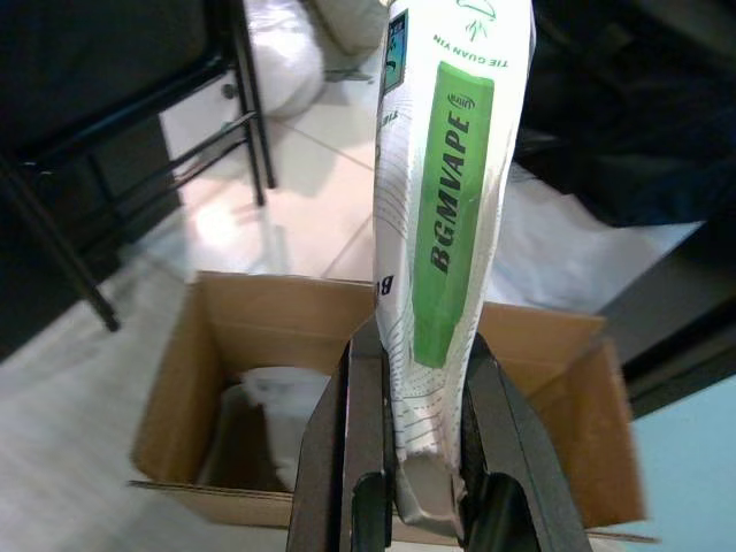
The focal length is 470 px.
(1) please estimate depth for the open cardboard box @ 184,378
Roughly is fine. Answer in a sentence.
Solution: Relative to the camera, the open cardboard box @ 184,378 sits at a depth of 454 mm.
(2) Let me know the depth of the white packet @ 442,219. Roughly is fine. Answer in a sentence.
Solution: The distance from the camera to the white packet @ 442,219 is 69 mm.
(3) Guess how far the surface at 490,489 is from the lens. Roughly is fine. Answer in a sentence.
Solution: The range from the camera to the surface at 490,489 is 66 mm.
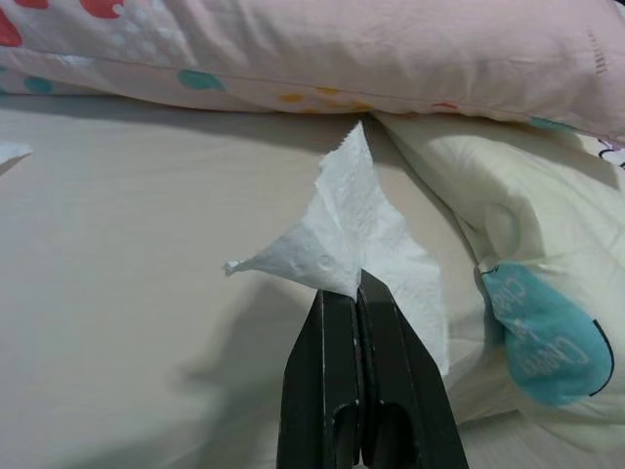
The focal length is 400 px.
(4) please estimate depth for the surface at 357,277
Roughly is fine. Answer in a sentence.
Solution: Relative to the camera, the surface at 357,277 sits at a depth of 92 mm.
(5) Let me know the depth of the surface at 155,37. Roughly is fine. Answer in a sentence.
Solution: The distance from the camera to the surface at 155,37 is 245 mm.
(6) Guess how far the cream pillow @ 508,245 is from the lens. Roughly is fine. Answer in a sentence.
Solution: The range from the camera to the cream pillow @ 508,245 is 255 mm.
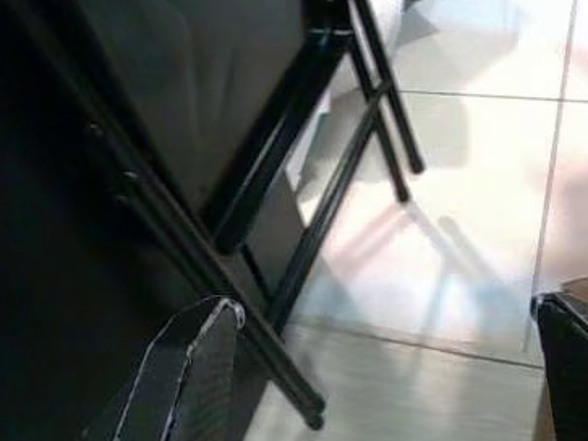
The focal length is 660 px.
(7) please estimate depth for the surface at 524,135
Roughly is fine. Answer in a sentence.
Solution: Relative to the camera, the surface at 524,135 sits at a depth of 1100 mm.
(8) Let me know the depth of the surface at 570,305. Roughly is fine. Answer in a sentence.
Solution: The distance from the camera to the surface at 570,305 is 95 mm.
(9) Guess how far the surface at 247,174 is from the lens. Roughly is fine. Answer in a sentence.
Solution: The range from the camera to the surface at 247,174 is 716 mm.
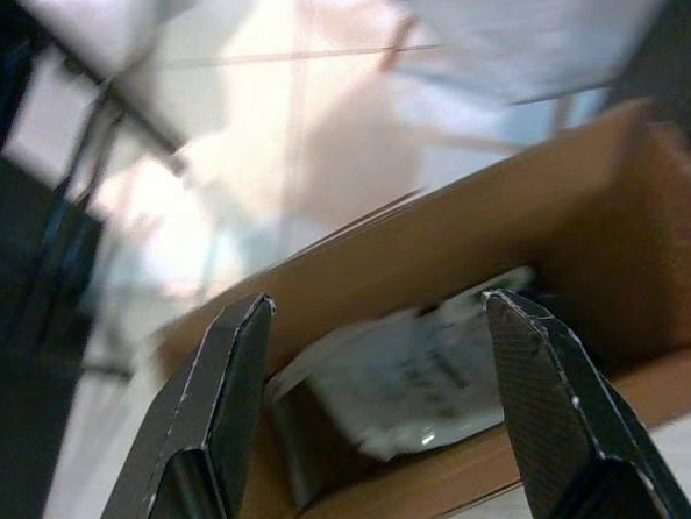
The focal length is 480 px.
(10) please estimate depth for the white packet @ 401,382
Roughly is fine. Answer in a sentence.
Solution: Relative to the camera, the white packet @ 401,382 sits at a depth of 588 mm.
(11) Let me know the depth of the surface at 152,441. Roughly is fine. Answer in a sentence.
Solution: The distance from the camera to the surface at 152,441 is 68 mm.
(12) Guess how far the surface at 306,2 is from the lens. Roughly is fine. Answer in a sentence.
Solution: The range from the camera to the surface at 306,2 is 1021 mm.
